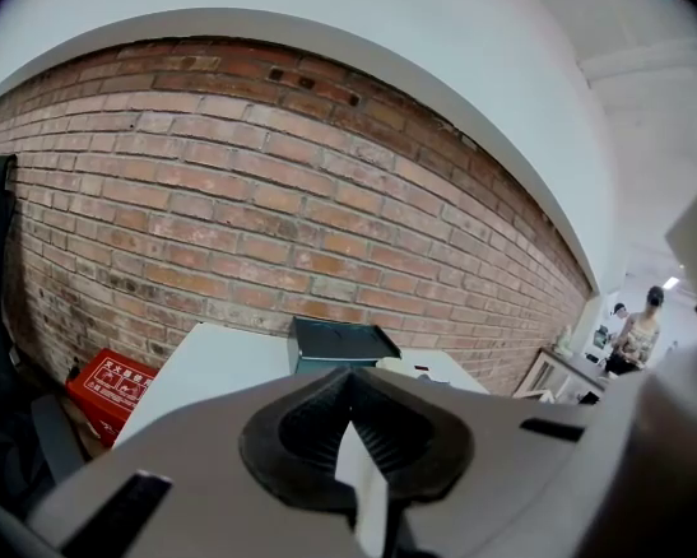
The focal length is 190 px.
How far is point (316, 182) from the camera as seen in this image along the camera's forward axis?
1.315 ft

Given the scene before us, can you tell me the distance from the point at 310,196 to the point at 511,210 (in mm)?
729

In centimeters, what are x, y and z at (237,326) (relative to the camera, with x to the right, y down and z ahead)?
(-28.5, 12.5, 45.1)

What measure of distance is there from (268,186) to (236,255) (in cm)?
17.2

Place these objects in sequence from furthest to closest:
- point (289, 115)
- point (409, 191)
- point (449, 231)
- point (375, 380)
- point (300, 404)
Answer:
point (449, 231) → point (409, 191) → point (289, 115) → point (375, 380) → point (300, 404)

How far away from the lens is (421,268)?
53.6cm

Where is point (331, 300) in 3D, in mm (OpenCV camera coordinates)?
(-43, 55, 496)

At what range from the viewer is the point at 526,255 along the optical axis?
26.44 inches

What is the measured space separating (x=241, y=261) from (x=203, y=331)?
19.6 cm

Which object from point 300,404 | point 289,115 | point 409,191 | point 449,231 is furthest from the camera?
point 449,231

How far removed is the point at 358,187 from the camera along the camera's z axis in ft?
1.405

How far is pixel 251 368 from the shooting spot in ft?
1.157

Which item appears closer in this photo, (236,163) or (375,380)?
(375,380)

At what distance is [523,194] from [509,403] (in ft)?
2.955

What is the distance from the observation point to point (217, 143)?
318 mm

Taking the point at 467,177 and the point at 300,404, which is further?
the point at 467,177

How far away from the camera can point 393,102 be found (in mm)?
375

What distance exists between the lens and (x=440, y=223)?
20.10 inches

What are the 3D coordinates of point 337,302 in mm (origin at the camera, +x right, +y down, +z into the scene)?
(-30, 62, 501)

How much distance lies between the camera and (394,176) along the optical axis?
0.439m

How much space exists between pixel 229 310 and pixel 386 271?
41.7 centimetres

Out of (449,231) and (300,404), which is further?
(449,231)

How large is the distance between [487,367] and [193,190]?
1346 mm
